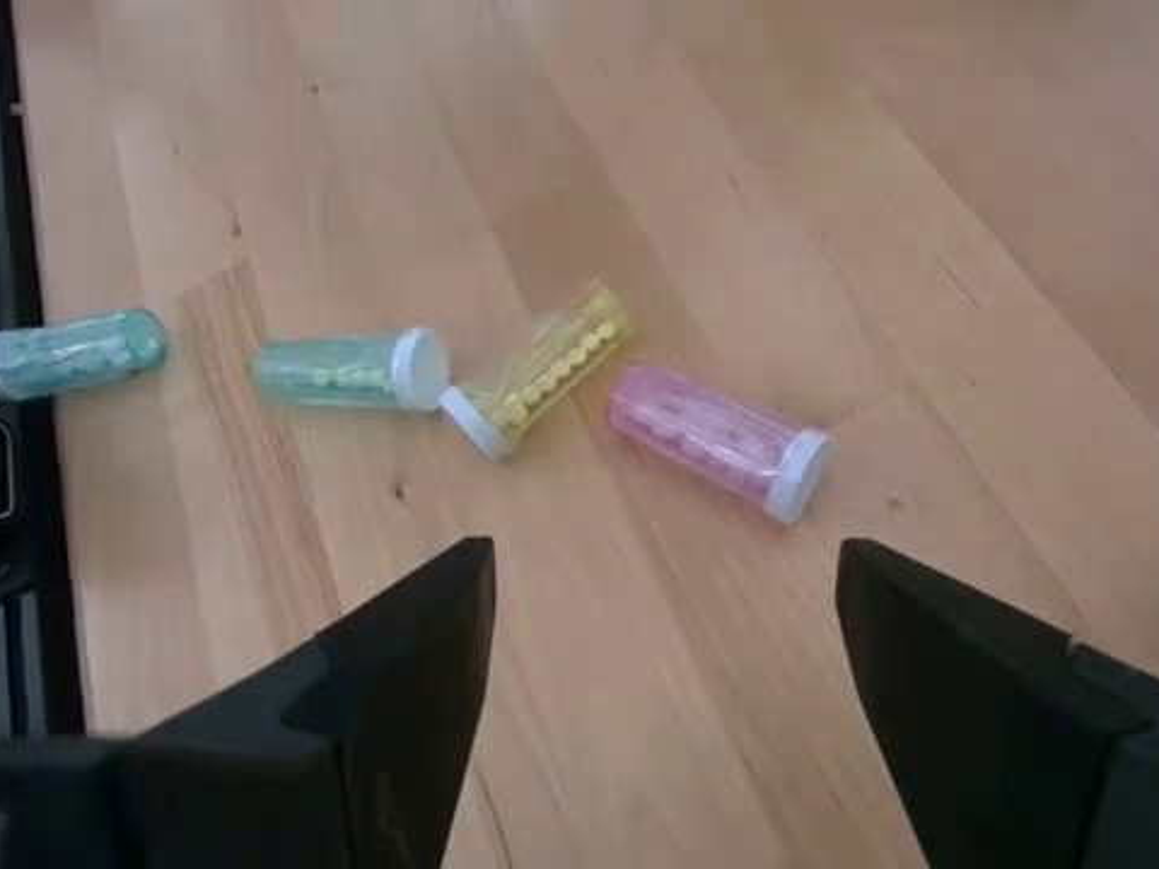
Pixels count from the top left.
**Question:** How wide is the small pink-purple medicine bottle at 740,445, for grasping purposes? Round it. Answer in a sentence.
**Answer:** I'd estimate 2 centimetres.

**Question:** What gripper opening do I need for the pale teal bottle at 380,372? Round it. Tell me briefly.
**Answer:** 2 centimetres, roughly.

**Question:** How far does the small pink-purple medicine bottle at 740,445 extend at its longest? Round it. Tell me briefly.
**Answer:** 6 centimetres, roughly.

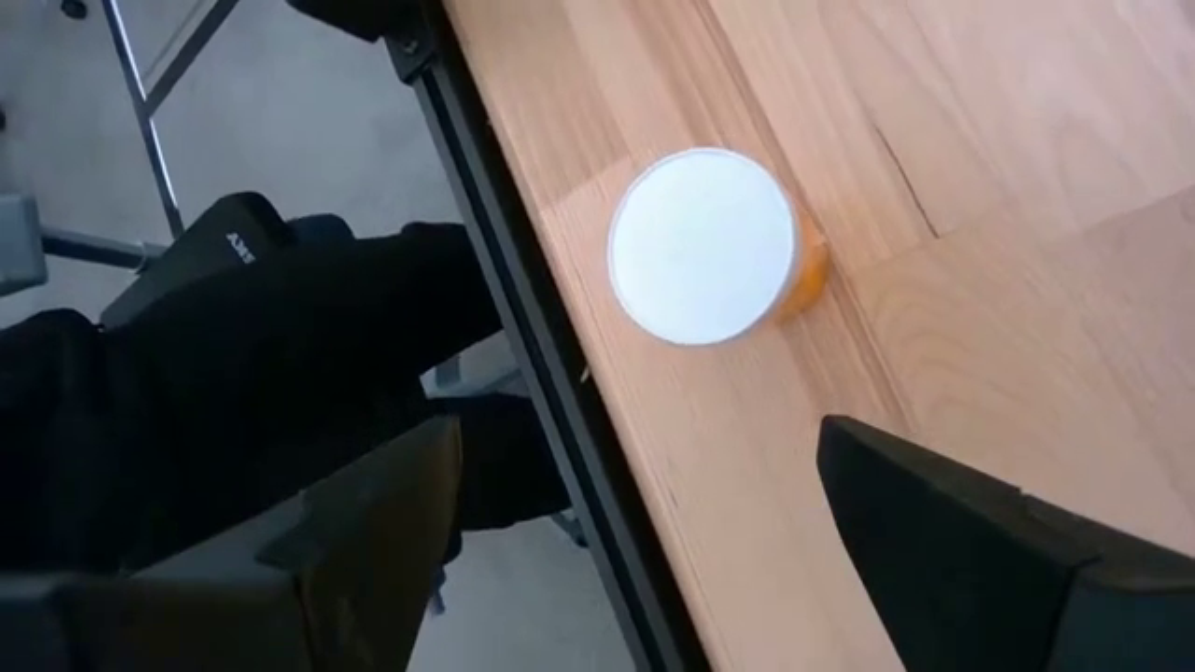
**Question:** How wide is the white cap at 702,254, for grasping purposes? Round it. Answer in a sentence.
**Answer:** I'd estimate 4 centimetres.

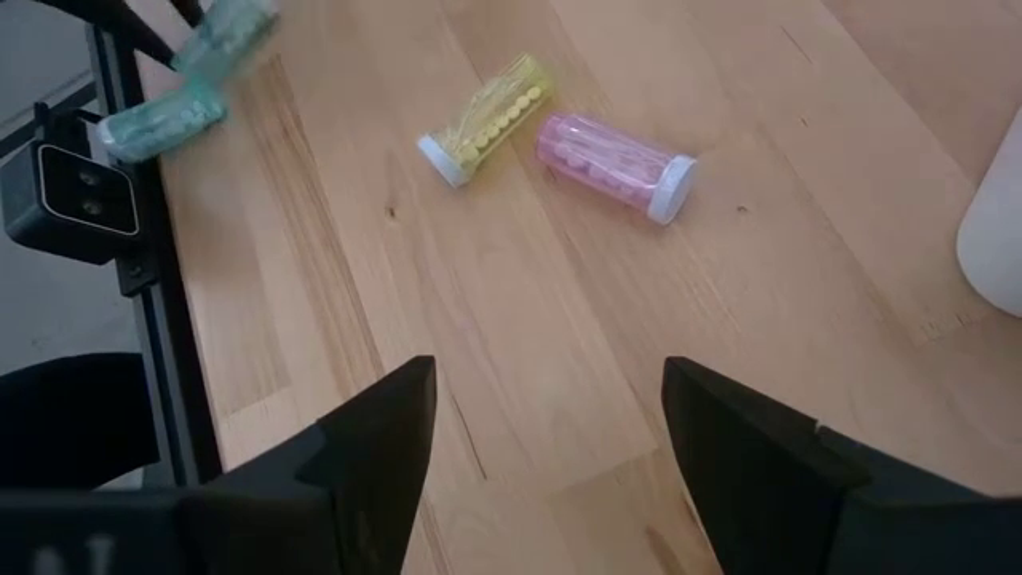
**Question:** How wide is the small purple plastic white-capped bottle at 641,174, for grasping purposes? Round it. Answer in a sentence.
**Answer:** I'd estimate 2 centimetres.

